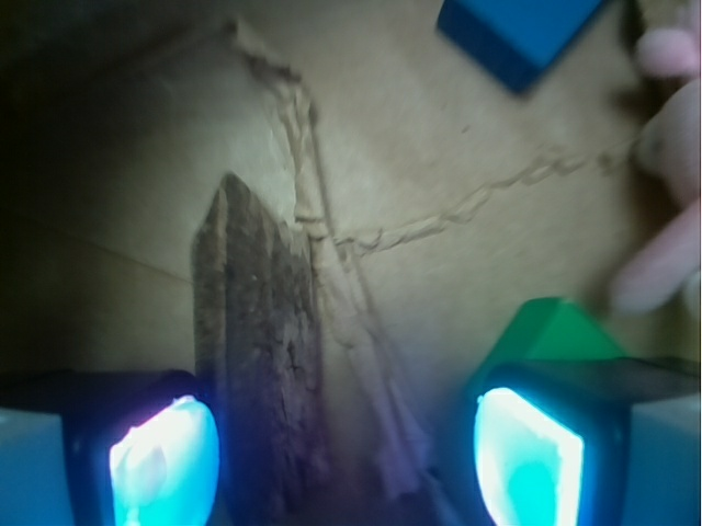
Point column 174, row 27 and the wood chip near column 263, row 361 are 8.4 centimeters apart.
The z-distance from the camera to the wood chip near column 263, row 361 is 8.0 centimeters.
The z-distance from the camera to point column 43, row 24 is 7.5 centimeters.
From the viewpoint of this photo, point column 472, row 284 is 8.7 centimeters away.
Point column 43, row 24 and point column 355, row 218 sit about 8.7 centimeters from each other.
